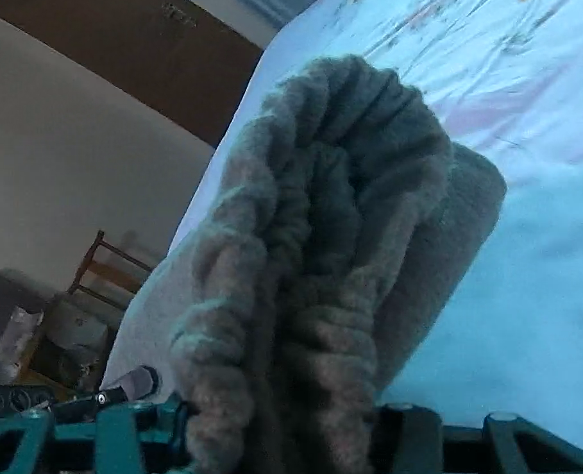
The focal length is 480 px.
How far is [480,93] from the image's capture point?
39.8 centimetres

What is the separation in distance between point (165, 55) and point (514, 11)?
2.004 meters

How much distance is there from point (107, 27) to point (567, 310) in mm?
2332

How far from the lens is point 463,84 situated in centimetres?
43.0

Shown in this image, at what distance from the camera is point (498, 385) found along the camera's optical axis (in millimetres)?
239

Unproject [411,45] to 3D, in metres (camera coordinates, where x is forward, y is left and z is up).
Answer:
(0.585, -0.161, 0.259)

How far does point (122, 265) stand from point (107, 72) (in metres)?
1.050

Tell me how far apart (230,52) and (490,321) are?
1977 millimetres

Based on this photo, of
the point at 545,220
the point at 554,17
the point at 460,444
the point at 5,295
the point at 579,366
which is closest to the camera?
the point at 460,444

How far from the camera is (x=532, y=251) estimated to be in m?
0.268

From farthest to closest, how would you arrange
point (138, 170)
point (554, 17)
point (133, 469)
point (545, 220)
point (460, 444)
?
point (138, 170), point (554, 17), point (545, 220), point (460, 444), point (133, 469)

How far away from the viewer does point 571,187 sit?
10.30 inches

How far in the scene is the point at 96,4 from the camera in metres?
1.900

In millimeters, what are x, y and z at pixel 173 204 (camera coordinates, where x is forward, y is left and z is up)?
(2524, 641, 180)

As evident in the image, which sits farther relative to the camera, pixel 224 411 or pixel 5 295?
pixel 5 295

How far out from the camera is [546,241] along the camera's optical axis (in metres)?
0.262

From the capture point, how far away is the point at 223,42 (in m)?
1.955

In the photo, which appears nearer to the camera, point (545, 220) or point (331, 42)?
point (545, 220)

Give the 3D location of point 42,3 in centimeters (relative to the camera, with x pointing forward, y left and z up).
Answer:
(194.3, 123.9, 121.1)

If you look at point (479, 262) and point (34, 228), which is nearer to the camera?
point (479, 262)

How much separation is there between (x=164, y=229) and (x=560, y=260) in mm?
2396

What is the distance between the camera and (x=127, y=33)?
2030 mm

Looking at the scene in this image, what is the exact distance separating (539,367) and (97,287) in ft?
7.489
